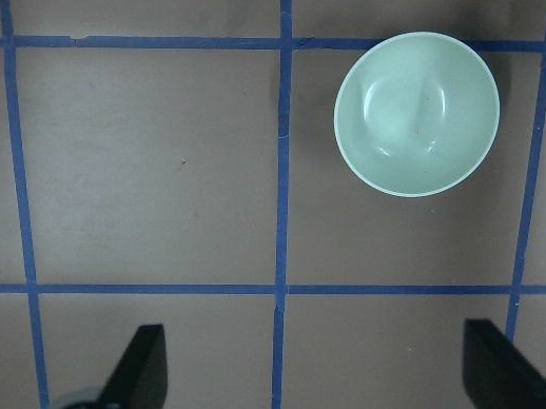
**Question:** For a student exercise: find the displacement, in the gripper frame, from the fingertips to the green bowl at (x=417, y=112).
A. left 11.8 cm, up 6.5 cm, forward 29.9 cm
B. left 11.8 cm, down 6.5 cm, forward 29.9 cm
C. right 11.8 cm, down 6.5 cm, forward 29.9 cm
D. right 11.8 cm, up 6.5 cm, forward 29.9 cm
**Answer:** D

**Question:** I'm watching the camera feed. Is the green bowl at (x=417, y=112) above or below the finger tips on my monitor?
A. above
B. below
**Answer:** A

